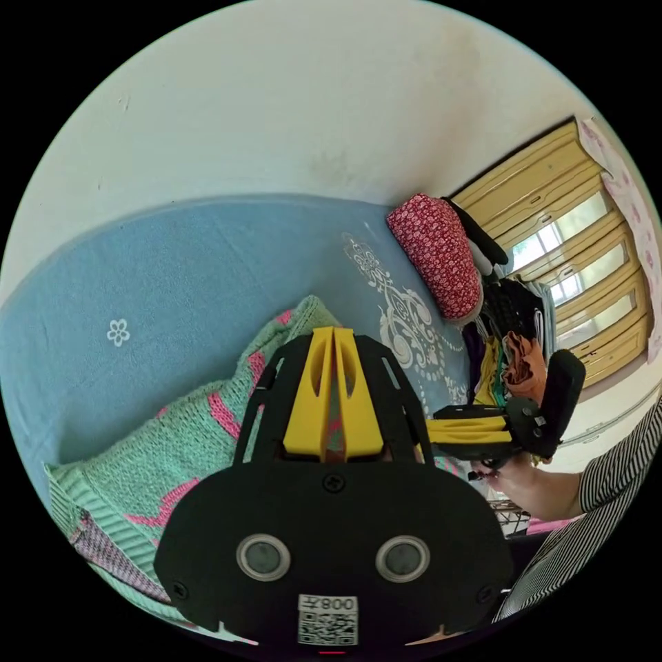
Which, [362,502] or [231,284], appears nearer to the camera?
[362,502]

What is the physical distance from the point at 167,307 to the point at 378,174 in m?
0.579

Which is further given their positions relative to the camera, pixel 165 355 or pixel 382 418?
pixel 165 355

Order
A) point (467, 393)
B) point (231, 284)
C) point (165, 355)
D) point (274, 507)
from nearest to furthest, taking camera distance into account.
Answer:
1. point (274, 507)
2. point (165, 355)
3. point (231, 284)
4. point (467, 393)

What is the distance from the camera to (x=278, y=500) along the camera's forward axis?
4.2 centimetres

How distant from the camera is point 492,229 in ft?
2.827

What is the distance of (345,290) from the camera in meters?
0.297

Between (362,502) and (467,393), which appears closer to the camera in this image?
(362,502)

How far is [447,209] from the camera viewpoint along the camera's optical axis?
1.594 feet

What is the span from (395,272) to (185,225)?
0.423m

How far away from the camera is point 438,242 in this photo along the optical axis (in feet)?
1.420

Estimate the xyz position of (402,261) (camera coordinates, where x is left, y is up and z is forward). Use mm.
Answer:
(-190, 207, 489)

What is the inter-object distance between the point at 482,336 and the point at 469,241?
0.384 metres

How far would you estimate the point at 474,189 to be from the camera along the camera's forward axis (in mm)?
808

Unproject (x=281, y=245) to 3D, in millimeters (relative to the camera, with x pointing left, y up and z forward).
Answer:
(72, 127, 248)

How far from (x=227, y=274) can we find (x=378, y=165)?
1.577 feet

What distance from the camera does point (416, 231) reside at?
1.458 ft

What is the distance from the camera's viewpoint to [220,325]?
167mm

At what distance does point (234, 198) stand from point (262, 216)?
0.054 m

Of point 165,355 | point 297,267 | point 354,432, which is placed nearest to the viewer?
point 354,432

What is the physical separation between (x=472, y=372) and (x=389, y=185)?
2.129ft

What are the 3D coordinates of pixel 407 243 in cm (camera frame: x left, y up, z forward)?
(-20.8, 26.4, 48.4)

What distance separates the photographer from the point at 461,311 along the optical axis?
1.518 ft
